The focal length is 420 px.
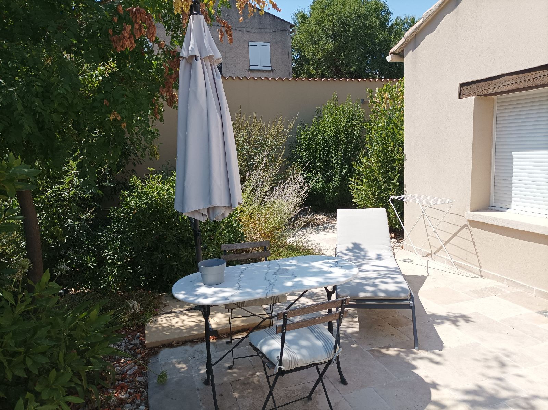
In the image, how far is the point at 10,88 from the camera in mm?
2898

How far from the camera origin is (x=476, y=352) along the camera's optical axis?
3.60m

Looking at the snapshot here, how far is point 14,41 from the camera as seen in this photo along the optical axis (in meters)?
3.35

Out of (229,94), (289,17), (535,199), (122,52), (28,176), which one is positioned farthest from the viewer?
(289,17)

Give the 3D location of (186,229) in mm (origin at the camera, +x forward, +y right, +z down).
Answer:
(5055, -1062, 297)

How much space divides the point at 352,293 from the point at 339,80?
26.1ft

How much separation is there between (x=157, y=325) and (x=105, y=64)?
101 inches

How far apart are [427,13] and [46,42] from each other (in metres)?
4.99

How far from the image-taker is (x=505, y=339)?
380cm

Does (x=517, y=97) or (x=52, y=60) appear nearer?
(x=52, y=60)

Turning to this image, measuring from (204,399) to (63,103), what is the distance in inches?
97.6

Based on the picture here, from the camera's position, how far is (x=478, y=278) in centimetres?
538

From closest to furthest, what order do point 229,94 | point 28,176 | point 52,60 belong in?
point 28,176
point 52,60
point 229,94

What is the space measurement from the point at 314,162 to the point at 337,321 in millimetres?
7279

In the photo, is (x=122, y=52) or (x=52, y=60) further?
(x=122, y=52)

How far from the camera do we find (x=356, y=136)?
9.67 m

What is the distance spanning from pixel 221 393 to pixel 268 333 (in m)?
0.59

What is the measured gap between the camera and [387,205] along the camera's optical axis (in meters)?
7.81

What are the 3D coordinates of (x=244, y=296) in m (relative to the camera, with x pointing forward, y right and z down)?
(2.94, -0.21, 0.64)

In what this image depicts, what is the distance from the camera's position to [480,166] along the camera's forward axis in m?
5.43

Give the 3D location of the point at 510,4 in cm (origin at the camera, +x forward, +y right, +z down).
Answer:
(471, 268, -226)

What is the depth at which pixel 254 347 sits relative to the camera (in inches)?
117
